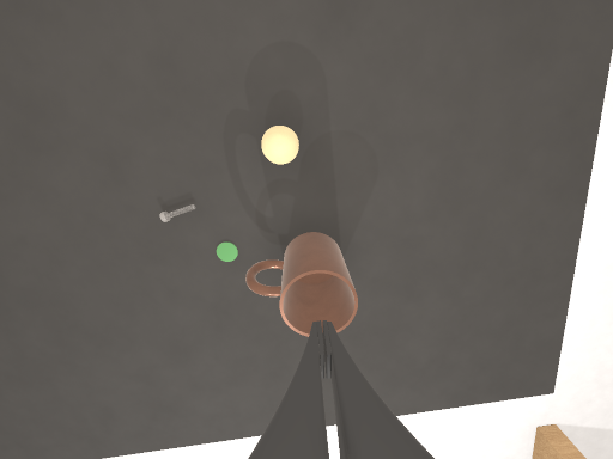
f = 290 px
Give an estimate of the distance between the point at (413, 417) and the coin near (226, 251).
=> 163.8 cm
What depth would a depth sensor at the camera report for the mug near (311, 288)?
=> 34.4 cm
The ball near (280, 145) closer than 20 cm to the lens? Yes or no?
=> no
What's the distance to the coin near (226, 251) from the camera position?
=> 33.9 cm
How far away does the point at (576, 285) sit from the point where this was shot?
=> 126.6 cm
Which one's further back, the point at (413, 417) or the point at (551, 160)?
=> the point at (413, 417)
Please tell me the depth of the bolt near (168, 215) as seen from the camera.
=> 31.6 cm
What's the camera's distance to the point at (145, 263)?
=> 34.2 cm
